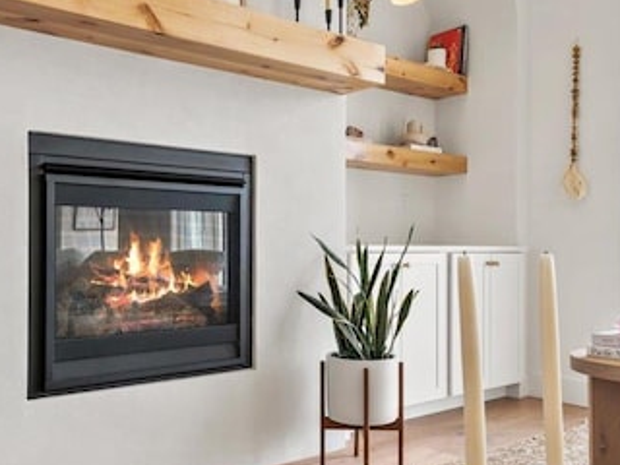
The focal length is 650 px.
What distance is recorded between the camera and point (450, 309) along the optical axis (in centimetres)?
333

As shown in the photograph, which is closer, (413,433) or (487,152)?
(413,433)

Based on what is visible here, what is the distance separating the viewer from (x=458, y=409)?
347cm

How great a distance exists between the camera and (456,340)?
3331 mm

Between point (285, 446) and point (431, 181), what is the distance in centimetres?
223

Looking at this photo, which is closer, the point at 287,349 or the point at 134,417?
the point at 134,417

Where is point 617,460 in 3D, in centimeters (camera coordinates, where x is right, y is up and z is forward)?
(89, -67, 195)

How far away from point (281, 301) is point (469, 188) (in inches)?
76.7

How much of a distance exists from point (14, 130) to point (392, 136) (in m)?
2.54

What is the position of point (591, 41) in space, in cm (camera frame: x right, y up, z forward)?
(150, 102, 367)

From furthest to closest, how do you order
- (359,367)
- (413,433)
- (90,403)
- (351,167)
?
(351,167), (413,433), (359,367), (90,403)

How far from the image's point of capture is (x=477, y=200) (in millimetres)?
4021

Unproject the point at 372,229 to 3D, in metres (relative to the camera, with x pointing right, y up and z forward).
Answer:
(0.36, 0.01, 3.85)

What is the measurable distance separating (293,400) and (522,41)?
255 cm

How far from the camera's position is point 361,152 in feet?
11.0

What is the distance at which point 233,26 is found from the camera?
7.03 ft

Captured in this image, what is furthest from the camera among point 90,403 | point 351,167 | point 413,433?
point 351,167

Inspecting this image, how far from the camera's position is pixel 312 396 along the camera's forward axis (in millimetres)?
2634

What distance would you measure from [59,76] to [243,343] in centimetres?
115

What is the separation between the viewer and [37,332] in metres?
1.91

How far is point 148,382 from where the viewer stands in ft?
7.09

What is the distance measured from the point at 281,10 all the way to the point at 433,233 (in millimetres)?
2081

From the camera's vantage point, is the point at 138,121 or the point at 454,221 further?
the point at 454,221
